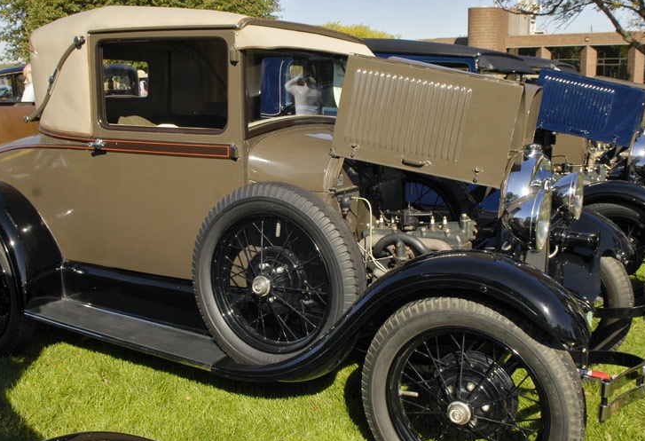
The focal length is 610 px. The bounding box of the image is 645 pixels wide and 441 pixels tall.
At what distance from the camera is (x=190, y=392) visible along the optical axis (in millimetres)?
3414

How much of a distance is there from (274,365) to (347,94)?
1.33 meters

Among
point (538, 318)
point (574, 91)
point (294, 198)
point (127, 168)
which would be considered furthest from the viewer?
point (574, 91)

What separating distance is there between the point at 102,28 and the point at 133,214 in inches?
41.2

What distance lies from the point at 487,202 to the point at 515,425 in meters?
2.49

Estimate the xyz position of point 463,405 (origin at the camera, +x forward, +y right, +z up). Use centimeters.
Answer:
(247, 56, -73)

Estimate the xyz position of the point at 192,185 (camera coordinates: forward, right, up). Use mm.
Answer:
(3201, -687, 184)

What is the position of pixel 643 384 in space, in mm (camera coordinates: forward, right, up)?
(2492, 1277, -650)

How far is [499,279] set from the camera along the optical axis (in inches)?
92.1

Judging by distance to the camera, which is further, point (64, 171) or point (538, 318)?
point (64, 171)

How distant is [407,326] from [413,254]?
0.68 m

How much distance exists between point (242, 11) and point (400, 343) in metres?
17.1

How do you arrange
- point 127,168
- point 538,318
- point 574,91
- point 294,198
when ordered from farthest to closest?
point 574,91 > point 127,168 > point 294,198 > point 538,318

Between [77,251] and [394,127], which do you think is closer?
[394,127]

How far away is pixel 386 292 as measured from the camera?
2.51 meters

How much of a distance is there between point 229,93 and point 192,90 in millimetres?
663

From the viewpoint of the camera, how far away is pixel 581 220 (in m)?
3.60

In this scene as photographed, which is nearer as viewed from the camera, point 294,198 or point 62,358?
point 294,198

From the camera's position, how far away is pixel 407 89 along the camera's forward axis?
114 inches

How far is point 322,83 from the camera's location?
3.71m

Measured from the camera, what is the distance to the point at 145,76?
3.85 m

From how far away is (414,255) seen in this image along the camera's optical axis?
10.2 feet

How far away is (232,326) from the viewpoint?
3085mm
